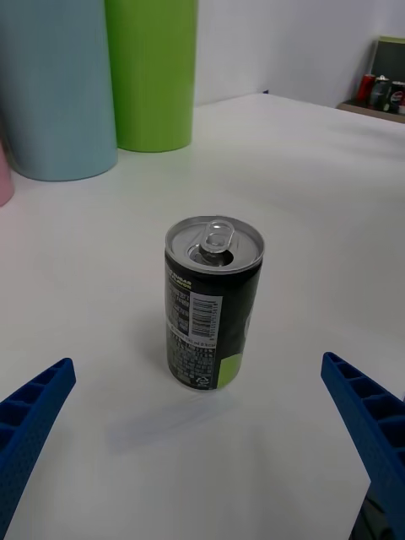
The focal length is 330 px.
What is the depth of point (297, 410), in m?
0.214
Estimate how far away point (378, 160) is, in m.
0.572
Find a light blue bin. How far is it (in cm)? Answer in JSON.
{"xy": [56, 94], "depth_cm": 39.1}
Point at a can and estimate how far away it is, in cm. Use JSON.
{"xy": [211, 276], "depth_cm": 15.9}
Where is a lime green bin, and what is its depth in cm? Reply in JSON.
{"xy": [152, 56], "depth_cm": 46.6}
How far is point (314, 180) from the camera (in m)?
0.493
